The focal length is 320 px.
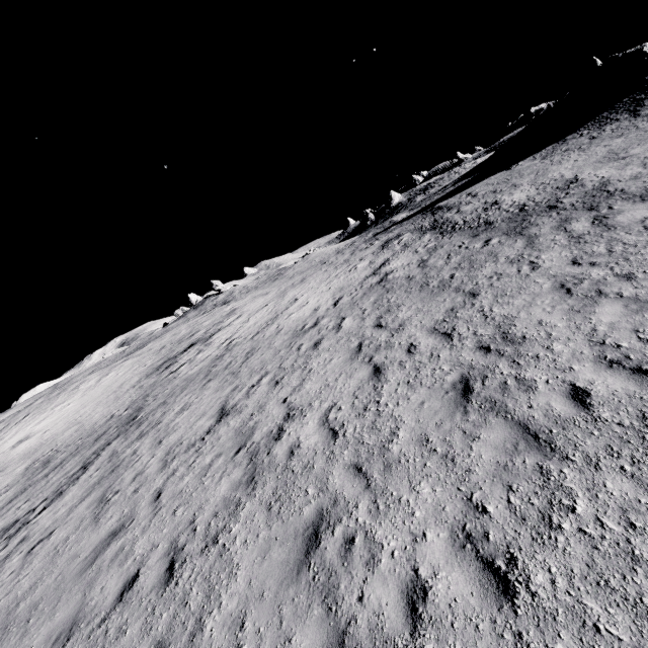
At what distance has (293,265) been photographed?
4241cm

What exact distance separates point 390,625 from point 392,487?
6.23 ft

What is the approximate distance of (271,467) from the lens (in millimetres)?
7566

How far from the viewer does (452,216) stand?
810 inches

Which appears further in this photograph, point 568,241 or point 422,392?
point 568,241

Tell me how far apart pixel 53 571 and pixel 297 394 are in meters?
7.27

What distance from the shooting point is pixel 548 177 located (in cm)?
1747

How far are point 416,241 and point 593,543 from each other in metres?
17.3

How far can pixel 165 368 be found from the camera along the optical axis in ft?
65.2

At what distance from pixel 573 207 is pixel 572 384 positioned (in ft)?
33.2

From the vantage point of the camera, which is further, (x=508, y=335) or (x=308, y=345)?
(x=308, y=345)

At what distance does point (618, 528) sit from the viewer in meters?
3.81

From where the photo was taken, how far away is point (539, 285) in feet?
29.4

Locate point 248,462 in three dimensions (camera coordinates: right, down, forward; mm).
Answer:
(-1893, 3469, 8133)

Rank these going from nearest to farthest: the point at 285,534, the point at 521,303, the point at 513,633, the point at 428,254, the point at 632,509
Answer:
the point at 513,633, the point at 632,509, the point at 285,534, the point at 521,303, the point at 428,254

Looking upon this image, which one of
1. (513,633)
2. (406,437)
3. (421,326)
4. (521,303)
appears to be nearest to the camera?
(513,633)

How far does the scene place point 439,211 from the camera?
24188mm

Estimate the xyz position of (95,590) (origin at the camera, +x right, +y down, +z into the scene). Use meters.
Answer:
(-4.74, 5.54, 6.73)

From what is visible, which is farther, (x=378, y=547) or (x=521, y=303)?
(x=521, y=303)

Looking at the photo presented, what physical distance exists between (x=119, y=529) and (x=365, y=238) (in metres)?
30.7

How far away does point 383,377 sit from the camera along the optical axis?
28.3 feet

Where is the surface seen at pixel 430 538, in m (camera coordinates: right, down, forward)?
(1.54, 3.08, 4.66)

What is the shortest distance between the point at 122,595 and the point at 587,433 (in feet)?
29.0
